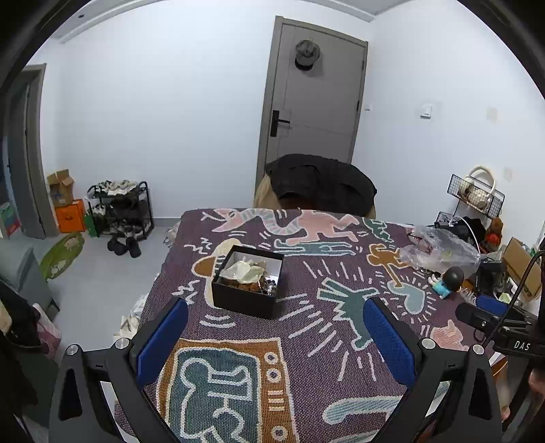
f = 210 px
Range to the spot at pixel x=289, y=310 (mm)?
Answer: 353 mm
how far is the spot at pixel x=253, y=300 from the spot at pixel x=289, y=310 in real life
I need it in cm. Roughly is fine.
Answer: 8 cm
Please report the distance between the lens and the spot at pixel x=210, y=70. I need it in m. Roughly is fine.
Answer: 1.22 m
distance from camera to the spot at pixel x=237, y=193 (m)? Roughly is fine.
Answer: 1.84 m
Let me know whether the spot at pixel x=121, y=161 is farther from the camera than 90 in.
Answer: No
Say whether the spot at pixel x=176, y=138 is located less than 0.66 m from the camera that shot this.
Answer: No
